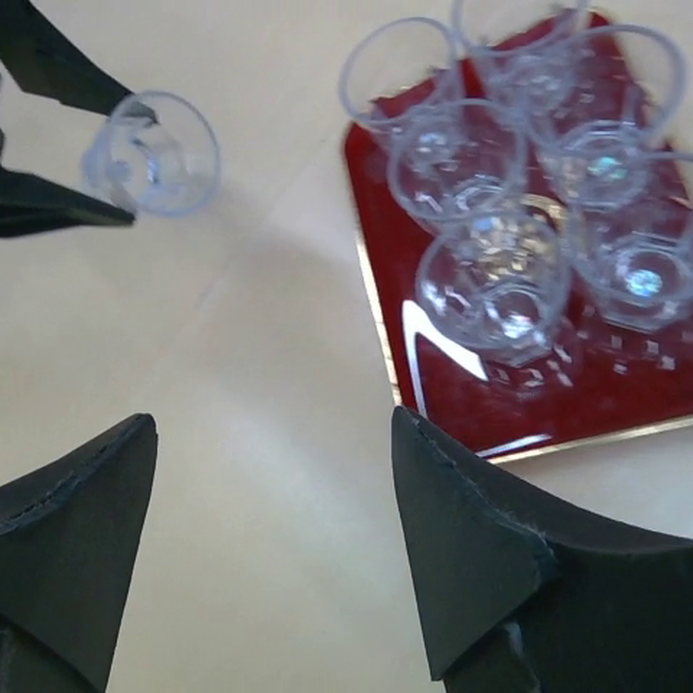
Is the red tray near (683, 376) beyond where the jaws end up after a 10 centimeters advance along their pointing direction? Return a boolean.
False
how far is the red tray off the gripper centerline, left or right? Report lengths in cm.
18.6 centimeters right.
